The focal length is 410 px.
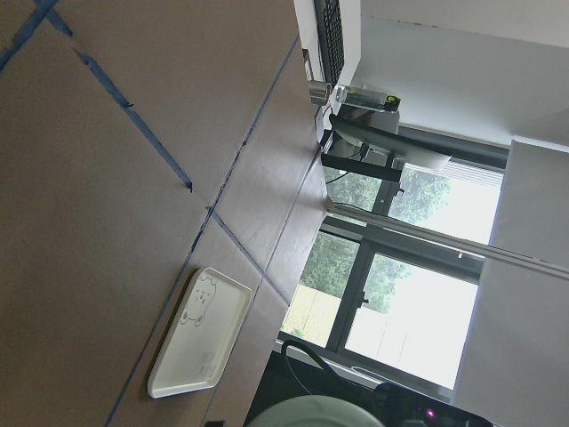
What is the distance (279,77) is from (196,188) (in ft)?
1.001

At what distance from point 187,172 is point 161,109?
112 mm

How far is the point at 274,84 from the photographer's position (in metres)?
0.771

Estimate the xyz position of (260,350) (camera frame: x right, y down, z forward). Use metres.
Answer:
(-0.073, 0.392, 1.210)

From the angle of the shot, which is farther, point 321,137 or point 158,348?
point 321,137

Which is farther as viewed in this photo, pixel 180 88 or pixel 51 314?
pixel 180 88

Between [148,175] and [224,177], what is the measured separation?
0.649ft

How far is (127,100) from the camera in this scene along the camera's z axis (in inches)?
17.03

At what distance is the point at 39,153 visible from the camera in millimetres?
354

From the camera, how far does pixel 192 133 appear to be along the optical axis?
0.564m

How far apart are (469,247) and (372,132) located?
2.109 ft

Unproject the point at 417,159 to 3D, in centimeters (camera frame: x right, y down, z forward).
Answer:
(36.6, -15.6, 114.3)

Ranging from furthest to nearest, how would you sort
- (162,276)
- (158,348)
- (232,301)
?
(232,301) > (158,348) > (162,276)

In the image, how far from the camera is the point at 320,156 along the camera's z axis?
4.023 ft

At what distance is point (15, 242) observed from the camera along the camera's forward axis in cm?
35.7

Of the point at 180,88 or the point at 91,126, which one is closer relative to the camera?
the point at 91,126

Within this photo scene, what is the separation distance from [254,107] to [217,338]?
18.69 inches

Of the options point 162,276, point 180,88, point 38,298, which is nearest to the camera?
point 38,298

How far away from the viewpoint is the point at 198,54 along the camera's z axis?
0.526 meters

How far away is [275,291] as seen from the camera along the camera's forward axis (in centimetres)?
118.2

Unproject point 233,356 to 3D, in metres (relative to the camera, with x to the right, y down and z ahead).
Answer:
(-0.124, 0.338, 0.996)

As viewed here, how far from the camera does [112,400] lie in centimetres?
56.3

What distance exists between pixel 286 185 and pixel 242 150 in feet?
0.975
